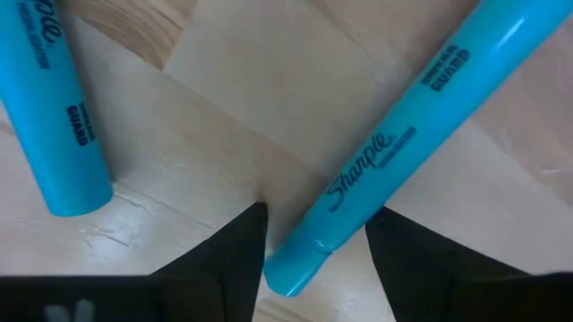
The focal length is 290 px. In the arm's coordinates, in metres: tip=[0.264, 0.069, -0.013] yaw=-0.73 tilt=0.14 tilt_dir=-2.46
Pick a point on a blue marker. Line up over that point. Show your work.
Blue marker: at (510, 25)
Spot straight below the gripper: (316, 211)
Gap right in the image ~ 0.040 m
Gap up in the image ~ 0.064 m
Image right, in the arm's axes = (cos(yaw), sin(yaw)) = (cos(-0.73), sin(-0.73)) = (0.745, -0.667)
Image up, in the arm's axes = (-sin(yaw), cos(yaw)) = (0.667, 0.745)
Move = gap right * image right + gap up * image up = 0.040 * (0.745, -0.667) + 0.064 * (0.667, 0.745) = (0.072, 0.021) m
Target = tip + move = (0.264, 0.069) + (0.072, 0.021) = (0.336, 0.090) m
Distance to move = sqrt(0.072**2 + 0.021**2) = 0.075 m
Already lined up (within 0.02 m)? 0.075 >= 0.02, so no
